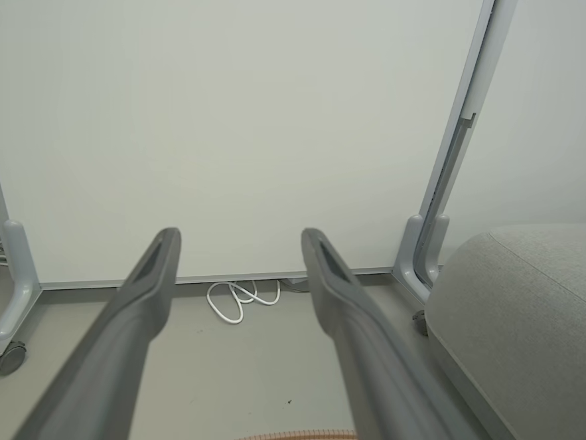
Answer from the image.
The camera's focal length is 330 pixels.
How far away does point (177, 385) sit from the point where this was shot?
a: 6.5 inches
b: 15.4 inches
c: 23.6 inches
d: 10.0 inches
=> c
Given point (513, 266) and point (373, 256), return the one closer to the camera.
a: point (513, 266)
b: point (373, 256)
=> a
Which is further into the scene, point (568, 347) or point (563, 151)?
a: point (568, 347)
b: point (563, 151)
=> b
